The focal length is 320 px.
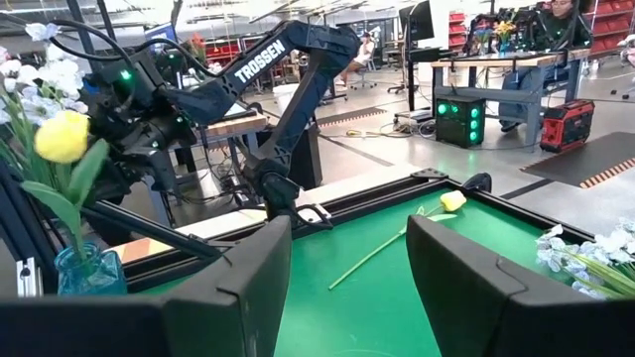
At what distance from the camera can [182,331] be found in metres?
0.04

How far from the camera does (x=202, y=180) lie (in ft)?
9.71

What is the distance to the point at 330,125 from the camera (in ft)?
15.33

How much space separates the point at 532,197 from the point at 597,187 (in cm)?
45.5

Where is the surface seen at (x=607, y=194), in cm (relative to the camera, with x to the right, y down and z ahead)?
(189.1, 12.5, 206.2)

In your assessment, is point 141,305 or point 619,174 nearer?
point 141,305

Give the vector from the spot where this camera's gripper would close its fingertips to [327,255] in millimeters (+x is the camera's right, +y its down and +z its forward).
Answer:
(9, 114, 425)

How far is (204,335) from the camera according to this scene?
43mm

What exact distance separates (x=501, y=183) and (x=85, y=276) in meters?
2.63

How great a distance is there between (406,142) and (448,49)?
3.726 ft

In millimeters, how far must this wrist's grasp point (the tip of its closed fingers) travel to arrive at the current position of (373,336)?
321

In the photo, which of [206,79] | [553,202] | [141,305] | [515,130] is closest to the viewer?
[141,305]

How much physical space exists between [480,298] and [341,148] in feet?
12.07

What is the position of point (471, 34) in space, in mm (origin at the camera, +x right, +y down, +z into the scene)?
(1597, -1454, 3270)

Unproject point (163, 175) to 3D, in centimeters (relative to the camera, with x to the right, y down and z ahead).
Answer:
(-18.3, -0.1, 38.3)

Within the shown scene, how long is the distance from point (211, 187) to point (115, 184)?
2.51 meters

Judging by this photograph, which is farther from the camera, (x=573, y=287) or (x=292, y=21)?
(x=292, y=21)

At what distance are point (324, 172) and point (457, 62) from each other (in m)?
1.75

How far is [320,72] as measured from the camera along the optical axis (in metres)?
0.55

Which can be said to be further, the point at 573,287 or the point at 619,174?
the point at 619,174

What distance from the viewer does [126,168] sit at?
1.281 ft

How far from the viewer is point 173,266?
54.1 cm

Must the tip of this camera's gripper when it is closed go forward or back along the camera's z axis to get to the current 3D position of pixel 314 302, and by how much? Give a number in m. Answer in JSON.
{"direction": "forward", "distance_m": 0.329}

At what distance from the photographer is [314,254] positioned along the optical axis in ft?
1.78

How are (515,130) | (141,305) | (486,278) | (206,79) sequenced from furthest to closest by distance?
(515,130)
(206,79)
(486,278)
(141,305)

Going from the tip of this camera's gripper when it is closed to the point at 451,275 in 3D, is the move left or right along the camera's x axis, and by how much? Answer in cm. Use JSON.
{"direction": "right", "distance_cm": 2.2}

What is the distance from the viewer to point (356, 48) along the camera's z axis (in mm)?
555
